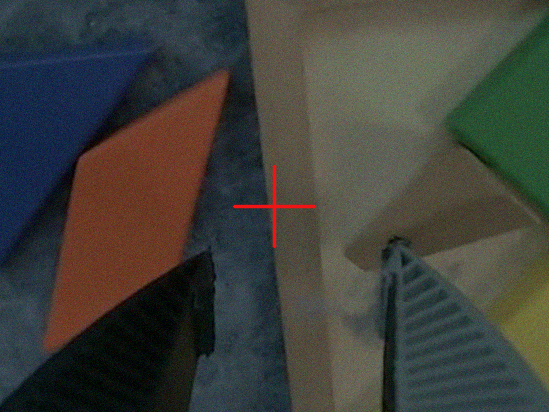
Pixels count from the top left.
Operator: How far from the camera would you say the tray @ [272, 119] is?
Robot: 12.4 cm.
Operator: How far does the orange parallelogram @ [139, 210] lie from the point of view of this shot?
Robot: 12.9 cm.
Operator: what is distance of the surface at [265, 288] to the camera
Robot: 14.5 cm.
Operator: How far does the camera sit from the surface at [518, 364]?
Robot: 9.4 cm.
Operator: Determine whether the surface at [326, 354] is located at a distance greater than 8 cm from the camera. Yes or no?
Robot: Yes.
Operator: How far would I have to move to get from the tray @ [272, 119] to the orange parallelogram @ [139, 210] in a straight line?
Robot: 3.3 cm.
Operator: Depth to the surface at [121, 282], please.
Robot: 13.5 cm.
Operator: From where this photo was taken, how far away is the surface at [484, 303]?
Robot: 14.4 cm.
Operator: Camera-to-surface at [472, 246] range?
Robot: 13.8 cm.
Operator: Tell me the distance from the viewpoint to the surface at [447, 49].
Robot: 12.3 cm.
